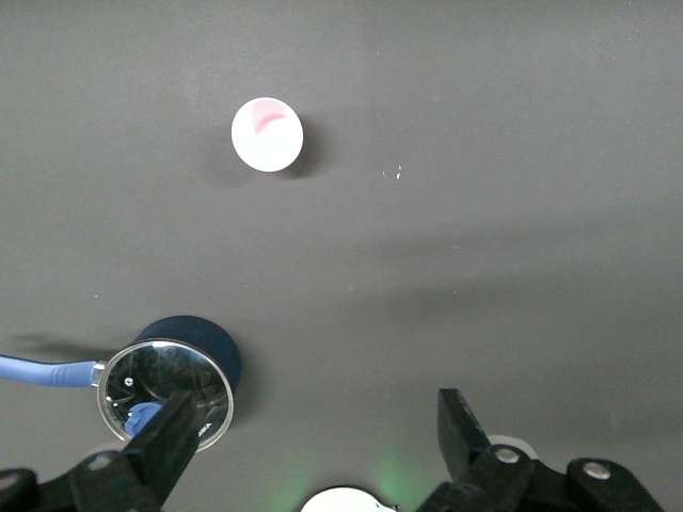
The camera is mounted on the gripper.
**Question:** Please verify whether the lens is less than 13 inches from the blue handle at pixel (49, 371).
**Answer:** no

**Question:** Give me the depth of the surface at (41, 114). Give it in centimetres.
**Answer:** 50.0 centimetres

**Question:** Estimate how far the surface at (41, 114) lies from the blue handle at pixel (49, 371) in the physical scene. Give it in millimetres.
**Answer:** 315 millimetres

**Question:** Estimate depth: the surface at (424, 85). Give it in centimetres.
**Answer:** 50.4 centimetres

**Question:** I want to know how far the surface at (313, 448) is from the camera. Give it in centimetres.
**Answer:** 65.8 centimetres

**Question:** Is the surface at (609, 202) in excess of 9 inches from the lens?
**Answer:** yes

